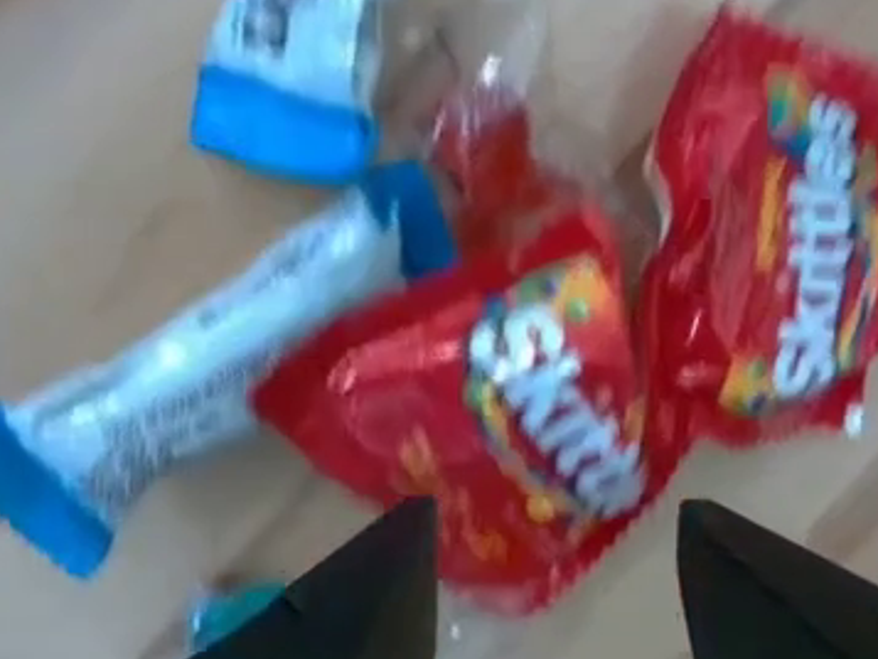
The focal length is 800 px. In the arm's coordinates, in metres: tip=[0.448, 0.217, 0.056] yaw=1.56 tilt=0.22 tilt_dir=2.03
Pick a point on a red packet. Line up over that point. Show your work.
Red packet: pixel (807, 148)
Where the gripper would land: (519, 470)
Offset right in the picture ≈ 0.057 m
Offset up in the picture ≈ 0.054 m
Picture right, in the arm's axes = (cos(yaw), sin(yaw)) = (cos(1.56), sin(1.56)) = (0.011, 1.000)
Picture up, in the arm's axes = (-sin(yaw), cos(yaw)) = (-1.000, 0.011)
Move = offset right * picture right + offset up * picture up = 0.057 * (0.011, 1.000) + 0.054 * (-1.000, 0.011) = (-0.053, 0.058) m
Target = tip + move = (0.448, 0.217) + (-0.053, 0.058) = (0.395, 0.275) m
Distance to move = sqrt((-0.053)^2 + 0.058^2) = 0.079 m
Already lined up (within 0.02 m)? 0.079 >= 0.02, so no
